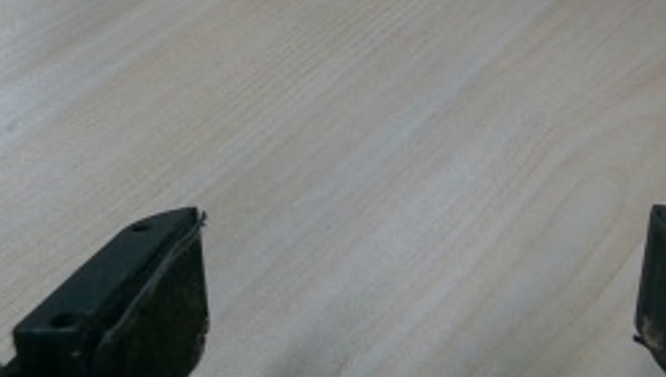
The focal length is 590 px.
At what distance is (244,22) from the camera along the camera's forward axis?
7.27 inches

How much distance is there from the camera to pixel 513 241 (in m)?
0.135

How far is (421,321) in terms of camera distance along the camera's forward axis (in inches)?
5.00

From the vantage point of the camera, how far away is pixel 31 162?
6.33 inches

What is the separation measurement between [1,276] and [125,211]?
3.1cm

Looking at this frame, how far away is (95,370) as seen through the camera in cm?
6.5

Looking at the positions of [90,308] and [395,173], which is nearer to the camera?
[90,308]

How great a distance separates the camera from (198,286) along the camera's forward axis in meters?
0.098

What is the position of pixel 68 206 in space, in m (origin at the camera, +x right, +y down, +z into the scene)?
(-0.066, 0.004, 0.152)

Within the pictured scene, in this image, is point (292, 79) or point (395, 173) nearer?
point (395, 173)

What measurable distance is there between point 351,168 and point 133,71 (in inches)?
2.92

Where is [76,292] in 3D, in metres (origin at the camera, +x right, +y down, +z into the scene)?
(-0.031, 0.013, 0.073)

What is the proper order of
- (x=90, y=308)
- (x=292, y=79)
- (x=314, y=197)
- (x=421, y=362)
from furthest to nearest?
(x=292, y=79) → (x=314, y=197) → (x=421, y=362) → (x=90, y=308)

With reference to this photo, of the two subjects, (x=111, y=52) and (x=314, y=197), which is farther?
(x=111, y=52)

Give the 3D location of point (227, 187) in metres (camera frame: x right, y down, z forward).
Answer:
(-0.026, 0.000, 0.151)

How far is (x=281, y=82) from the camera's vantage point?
0.169 m

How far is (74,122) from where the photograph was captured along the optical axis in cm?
16.8

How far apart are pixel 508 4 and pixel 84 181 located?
5.24 inches

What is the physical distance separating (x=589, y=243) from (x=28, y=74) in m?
0.164

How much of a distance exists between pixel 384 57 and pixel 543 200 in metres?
0.063

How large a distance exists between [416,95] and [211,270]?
7.2cm

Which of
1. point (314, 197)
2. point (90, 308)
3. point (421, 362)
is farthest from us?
point (314, 197)

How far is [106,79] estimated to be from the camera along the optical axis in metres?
0.176
